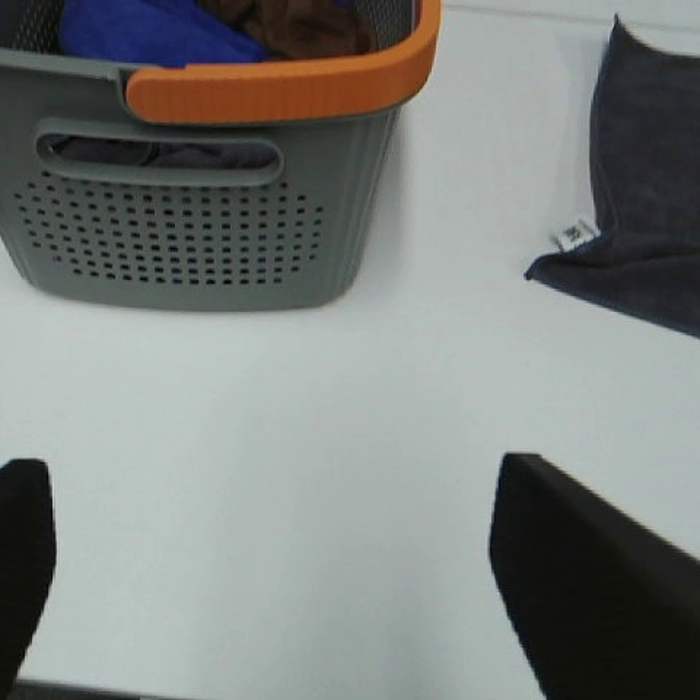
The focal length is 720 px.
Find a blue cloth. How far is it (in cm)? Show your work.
Pixel: (159, 32)
Edge pixels: (60, 33), (236, 33)
Size in the image = 236 - 60 = 176 px
Physical size ≈ 13.2 cm
Depth = focal length · physical size / size in the image = 720 · 13.2 / 176 = 54.0 cm
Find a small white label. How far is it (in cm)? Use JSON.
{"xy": [584, 232], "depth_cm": 49.8}
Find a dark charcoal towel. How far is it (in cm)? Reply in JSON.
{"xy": [661, 266], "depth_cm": 48.6}
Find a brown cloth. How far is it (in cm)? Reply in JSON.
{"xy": [292, 28], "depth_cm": 52.6}
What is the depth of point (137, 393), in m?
0.437
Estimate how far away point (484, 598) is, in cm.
37.4
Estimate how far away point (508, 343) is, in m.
0.467
